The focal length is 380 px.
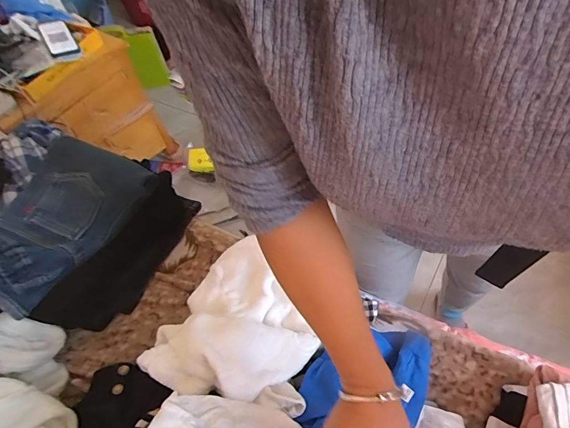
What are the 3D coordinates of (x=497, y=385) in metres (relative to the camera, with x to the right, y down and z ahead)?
(0.351, 0.284, 0.572)

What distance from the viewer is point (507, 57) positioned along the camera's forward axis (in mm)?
164

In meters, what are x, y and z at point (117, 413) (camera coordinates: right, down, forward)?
(-0.261, 0.315, 0.599)

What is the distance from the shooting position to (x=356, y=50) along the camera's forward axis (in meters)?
0.190

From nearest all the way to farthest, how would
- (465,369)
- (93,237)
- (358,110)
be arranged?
(358,110)
(465,369)
(93,237)

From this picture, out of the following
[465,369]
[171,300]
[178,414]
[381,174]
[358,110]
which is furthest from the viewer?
[171,300]

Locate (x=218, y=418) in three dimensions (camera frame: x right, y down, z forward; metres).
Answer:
(-0.073, 0.227, 0.410)

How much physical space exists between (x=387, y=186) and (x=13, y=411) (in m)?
0.603

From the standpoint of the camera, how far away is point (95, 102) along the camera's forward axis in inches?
53.47

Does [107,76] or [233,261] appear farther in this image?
[107,76]

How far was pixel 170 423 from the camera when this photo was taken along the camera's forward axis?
0.381 m

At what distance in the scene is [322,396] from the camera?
1.633 ft

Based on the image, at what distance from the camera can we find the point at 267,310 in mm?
624

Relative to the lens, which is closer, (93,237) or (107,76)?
(93,237)

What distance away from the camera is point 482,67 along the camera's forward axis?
0.566 ft

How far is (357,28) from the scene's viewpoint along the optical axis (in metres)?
0.184

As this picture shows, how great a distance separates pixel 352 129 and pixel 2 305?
64.2cm

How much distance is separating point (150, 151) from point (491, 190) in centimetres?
152.0

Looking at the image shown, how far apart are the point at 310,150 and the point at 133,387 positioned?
559 millimetres

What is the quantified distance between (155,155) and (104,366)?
1.064m

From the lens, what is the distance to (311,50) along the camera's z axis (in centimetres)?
20.5

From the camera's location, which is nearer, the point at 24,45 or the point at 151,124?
the point at 24,45

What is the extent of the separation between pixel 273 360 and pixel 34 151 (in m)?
0.697
